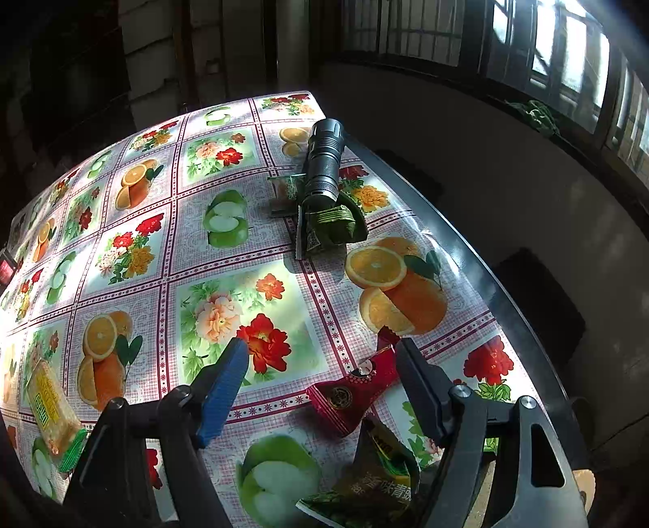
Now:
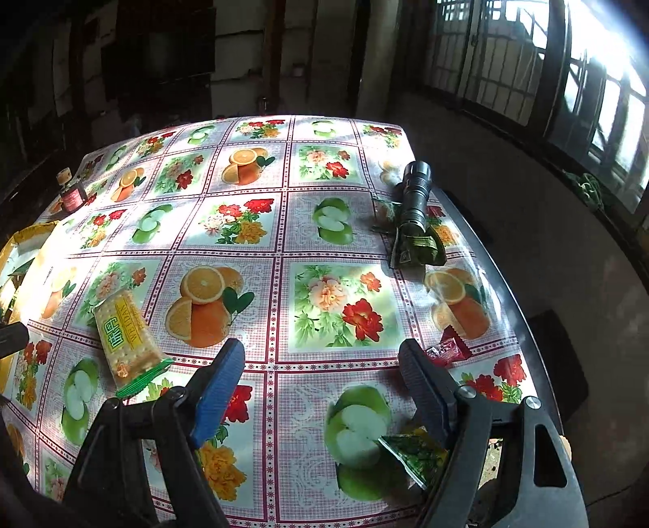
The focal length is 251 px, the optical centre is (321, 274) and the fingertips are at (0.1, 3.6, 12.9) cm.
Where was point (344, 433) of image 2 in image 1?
[261, 496]
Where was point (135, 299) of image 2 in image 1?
[52, 368]
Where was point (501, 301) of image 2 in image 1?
[459, 266]
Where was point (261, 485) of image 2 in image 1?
out of view
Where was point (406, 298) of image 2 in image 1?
[320, 297]
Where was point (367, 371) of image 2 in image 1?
[275, 415]
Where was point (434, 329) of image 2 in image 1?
[367, 332]
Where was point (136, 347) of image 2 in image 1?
[57, 422]
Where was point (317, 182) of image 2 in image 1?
[207, 179]
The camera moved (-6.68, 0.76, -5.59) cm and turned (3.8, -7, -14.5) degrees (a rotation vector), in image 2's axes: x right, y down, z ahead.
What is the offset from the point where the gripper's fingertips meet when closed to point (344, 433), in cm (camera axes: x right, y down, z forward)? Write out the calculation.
Match in image 1: (261, 496)
Lens distortion: too large to triangulate
Depth by eye ~ 14.6 cm
Right of the camera ~ 1.5 cm
Down from the camera ~ 10.8 cm
Offset = (right, down, depth) - fingertips = (1.5, 10.8, 14.6) - (0.1, 3.6, 12.9) = (1.4, 7.2, 1.7) cm
Between the fingers? no
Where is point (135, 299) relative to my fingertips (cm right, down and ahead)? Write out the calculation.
Match in image 1: (52, 368)
Lens distortion: too large to triangulate
Depth by eye ~ 20.2 cm
Right of the camera ~ -18.8 cm
Down from the camera ~ 2.5 cm
Offset = (right, down, depth) - fingertips = (-18.8, 2.5, 20.2) - (0.1, 3.6, 12.9) = (-18.9, -1.1, 7.3) cm
Between the fingers? no
